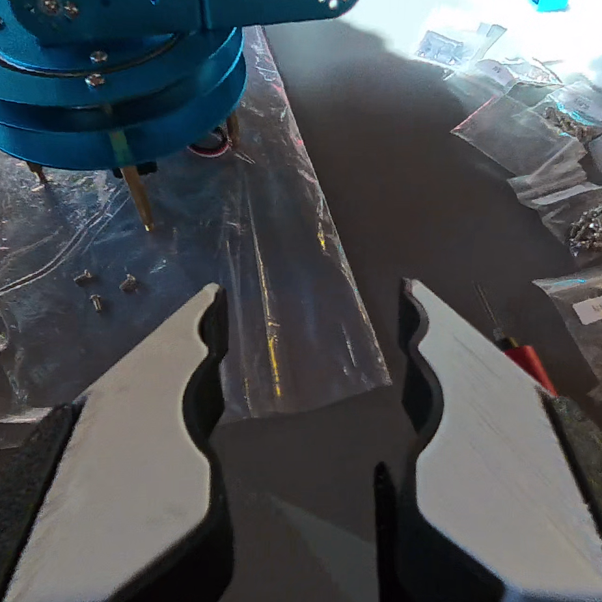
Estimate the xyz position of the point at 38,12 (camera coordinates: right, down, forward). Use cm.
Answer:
(-9.0, -9.8, 19.4)

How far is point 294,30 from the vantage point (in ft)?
1.159

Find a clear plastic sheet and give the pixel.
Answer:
(223,256)

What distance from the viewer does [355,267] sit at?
241 mm

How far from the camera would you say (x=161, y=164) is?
0.282m

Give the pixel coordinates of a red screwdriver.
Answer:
[528, 363]

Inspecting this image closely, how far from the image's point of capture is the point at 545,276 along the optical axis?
9.24 inches

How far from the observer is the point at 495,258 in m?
0.241

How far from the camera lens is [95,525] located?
6.9 centimetres

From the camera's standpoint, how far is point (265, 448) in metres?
0.192

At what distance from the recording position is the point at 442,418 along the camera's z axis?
86mm
